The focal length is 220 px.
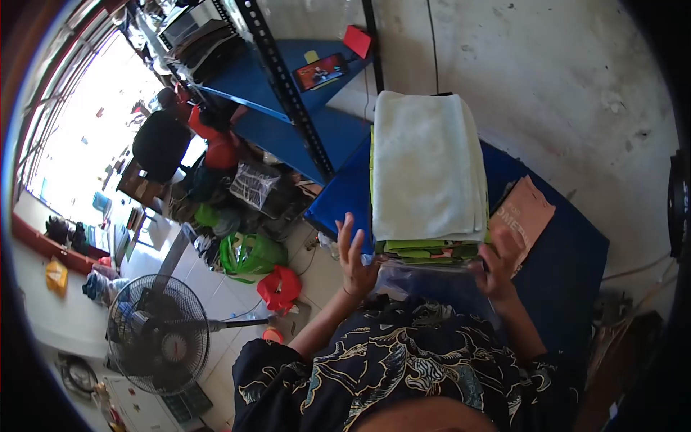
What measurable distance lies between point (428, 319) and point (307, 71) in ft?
2.184

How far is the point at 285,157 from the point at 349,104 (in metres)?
0.448

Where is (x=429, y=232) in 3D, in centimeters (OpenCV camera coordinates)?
(11.8, 3.7, 30.5)

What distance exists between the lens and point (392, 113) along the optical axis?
1.200ft

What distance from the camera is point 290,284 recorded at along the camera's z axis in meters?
1.343

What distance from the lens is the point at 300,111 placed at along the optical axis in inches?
20.70

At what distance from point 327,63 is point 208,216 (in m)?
1.156

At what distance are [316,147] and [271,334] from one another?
1204 millimetres

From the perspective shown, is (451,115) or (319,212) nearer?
(451,115)

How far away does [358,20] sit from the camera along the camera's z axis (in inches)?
21.41

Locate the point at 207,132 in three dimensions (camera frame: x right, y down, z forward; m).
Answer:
(-1.017, -0.535, 1.304)

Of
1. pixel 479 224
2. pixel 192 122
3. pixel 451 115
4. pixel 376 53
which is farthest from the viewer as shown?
pixel 192 122

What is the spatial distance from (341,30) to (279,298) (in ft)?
4.834

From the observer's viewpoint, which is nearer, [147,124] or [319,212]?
[319,212]

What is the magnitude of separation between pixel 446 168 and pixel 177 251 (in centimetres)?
238.3

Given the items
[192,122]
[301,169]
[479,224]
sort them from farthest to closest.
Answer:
[192,122]
[301,169]
[479,224]

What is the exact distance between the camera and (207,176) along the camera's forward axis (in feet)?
4.237

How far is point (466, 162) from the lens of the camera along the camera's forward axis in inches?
12.15

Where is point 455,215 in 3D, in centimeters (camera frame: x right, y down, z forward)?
(16.0, 1.3, 30.1)

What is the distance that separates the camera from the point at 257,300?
1344 mm

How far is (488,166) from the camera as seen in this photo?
771mm

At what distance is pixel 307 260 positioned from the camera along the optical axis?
144.8 cm

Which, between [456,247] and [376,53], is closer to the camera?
[456,247]
